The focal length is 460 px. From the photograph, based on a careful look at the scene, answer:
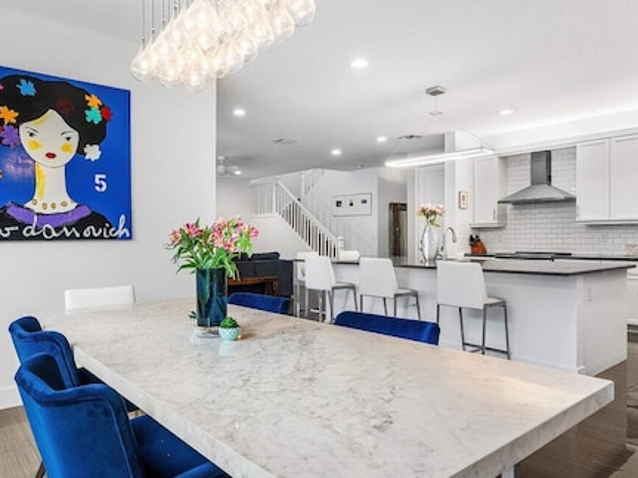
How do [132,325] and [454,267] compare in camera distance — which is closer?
[132,325]

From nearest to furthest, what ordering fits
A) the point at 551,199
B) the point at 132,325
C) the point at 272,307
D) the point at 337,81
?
1. the point at 132,325
2. the point at 272,307
3. the point at 337,81
4. the point at 551,199

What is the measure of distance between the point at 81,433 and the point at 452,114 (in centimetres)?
587

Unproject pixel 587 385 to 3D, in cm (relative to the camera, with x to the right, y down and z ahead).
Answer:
(68, 38, 122)

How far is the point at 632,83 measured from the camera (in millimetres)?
5023

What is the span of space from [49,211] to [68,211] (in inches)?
5.1

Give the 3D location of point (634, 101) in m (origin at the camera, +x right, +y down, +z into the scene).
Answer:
(3.66, -1.60, 5.67)

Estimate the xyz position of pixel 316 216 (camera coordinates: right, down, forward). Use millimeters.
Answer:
(-88, -557, 11413)

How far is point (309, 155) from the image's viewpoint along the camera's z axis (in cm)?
864

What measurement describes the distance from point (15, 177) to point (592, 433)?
4.11 meters

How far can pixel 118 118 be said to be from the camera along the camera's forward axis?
11.8 feet

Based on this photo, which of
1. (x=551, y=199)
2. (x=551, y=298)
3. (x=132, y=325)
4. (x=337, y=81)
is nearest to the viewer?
(x=132, y=325)

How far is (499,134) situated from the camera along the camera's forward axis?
7.16 meters

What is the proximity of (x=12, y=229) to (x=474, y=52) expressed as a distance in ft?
12.9

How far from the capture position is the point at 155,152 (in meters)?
3.83

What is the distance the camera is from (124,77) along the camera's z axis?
3.66m

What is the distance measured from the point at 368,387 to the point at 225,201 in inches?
408

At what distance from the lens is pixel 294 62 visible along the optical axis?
4.20 meters

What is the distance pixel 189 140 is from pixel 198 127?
154 mm

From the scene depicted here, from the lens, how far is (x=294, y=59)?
13.6 ft

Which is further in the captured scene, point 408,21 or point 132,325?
point 408,21

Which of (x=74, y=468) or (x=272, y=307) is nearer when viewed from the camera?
(x=74, y=468)

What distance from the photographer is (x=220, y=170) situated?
9.50 m
